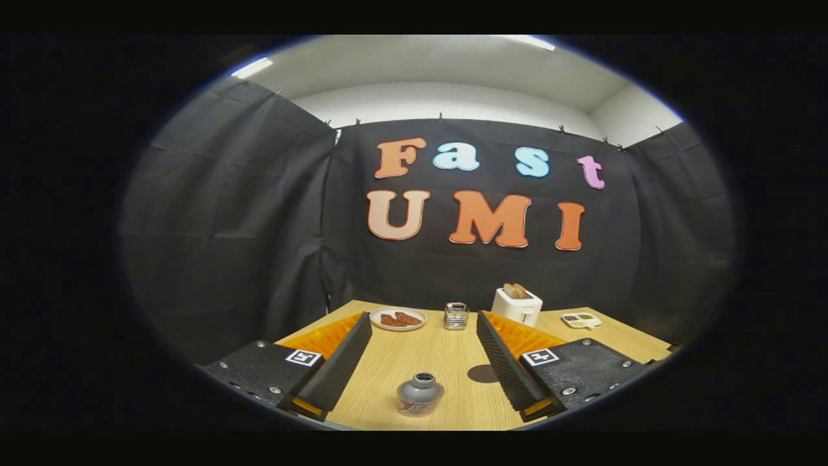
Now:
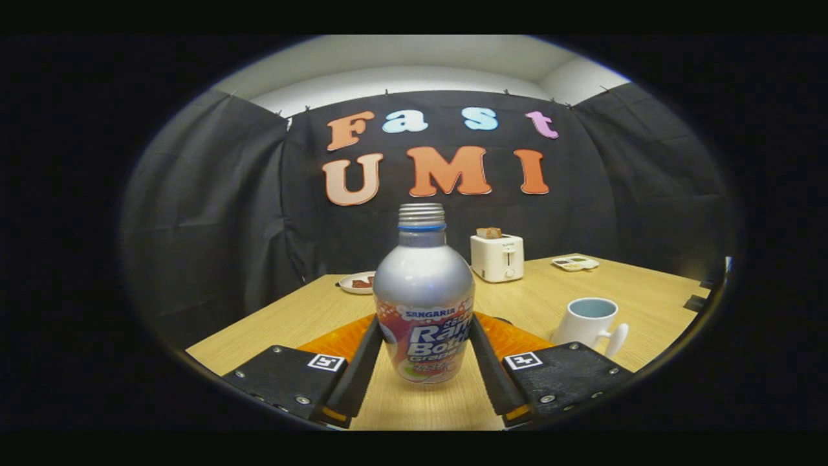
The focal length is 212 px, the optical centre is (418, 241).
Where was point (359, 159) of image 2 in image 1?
[406, 194]
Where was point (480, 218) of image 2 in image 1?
[510, 270]
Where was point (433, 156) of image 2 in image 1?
[479, 202]
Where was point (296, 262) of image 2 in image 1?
[326, 281]
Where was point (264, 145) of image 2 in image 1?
[310, 159]
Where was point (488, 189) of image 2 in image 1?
[525, 243]
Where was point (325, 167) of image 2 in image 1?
[370, 195]
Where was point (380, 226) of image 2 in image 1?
[414, 264]
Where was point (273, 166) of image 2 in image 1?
[317, 182]
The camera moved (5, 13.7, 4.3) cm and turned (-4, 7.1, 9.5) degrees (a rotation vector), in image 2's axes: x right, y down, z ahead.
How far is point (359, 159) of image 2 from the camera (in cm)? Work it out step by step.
In image 1: (406, 194)
Lens distortion: too large to triangulate
Estimated depth ≈ 91.9 cm
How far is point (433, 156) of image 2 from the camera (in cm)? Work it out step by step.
In image 1: (479, 202)
Lens distortion: too large to triangulate
Estimated depth ≈ 89.4 cm
